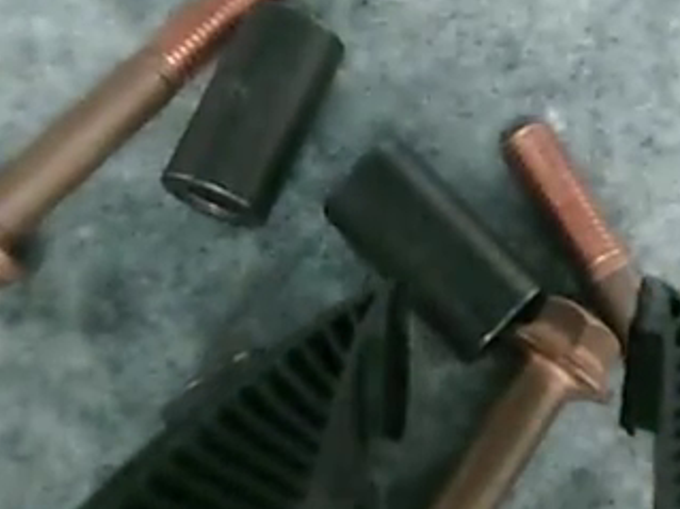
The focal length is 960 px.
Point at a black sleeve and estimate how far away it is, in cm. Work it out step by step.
Position in the image: (429, 252)
Opposite edges: (354, 167), (503, 328)
Size in pixels = sqrt((503 - 354)**2 + (328 - 167)**2) = 219 px
Actual size ~ 3.3 cm
Distance from the camera = focal length * actual size / size in pixels = 960 * 3.3 / 219 = 14.5 cm
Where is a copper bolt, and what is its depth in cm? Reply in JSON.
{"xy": [491, 461], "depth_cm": 13.8}
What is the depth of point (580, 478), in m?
0.145
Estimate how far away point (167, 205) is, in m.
0.155
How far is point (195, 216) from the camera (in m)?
0.155
